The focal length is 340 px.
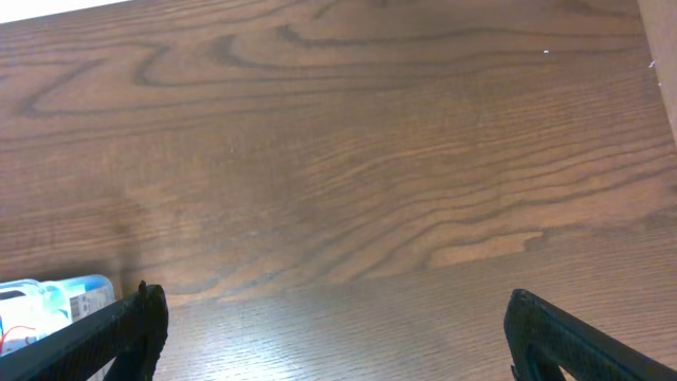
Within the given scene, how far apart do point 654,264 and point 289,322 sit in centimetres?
37.3

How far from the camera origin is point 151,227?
368 mm

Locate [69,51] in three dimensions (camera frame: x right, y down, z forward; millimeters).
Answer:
(-305, -158, 389)

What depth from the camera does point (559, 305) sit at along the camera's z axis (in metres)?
0.342

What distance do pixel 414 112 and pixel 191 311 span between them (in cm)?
31.5

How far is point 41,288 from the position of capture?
327 mm

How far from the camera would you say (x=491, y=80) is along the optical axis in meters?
0.364

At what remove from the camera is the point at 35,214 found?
0.375 m

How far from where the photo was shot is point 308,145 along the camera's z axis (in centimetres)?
36.7

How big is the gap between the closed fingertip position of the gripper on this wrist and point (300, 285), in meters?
0.271

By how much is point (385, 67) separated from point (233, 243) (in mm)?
250

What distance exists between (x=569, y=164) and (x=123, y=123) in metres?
0.482

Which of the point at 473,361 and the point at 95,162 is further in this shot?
the point at 95,162

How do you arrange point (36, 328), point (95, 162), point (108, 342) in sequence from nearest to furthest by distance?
point (108, 342) → point (36, 328) → point (95, 162)

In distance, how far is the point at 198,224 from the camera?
1.200 ft

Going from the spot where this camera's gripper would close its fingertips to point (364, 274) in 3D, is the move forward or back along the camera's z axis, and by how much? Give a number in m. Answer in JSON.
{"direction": "forward", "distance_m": 0.259}

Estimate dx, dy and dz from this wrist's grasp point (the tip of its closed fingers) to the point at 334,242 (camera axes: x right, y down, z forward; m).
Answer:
(0.000, 0.021, 0.263)

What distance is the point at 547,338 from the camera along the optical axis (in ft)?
0.243

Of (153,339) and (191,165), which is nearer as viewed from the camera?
(153,339)

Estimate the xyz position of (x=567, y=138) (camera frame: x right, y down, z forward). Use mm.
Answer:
(242, -53, 355)

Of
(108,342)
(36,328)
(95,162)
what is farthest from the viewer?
(95,162)

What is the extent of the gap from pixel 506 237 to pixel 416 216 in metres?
0.094

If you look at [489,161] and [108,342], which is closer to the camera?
[108,342]

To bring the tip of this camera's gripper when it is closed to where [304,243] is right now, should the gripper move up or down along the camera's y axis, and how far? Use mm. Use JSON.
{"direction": "down", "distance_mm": 22}

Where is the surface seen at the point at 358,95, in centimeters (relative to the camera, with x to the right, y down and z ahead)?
(2.4, -10.0, 36.9)

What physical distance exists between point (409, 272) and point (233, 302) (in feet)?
0.610

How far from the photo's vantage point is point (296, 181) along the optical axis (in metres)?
0.365
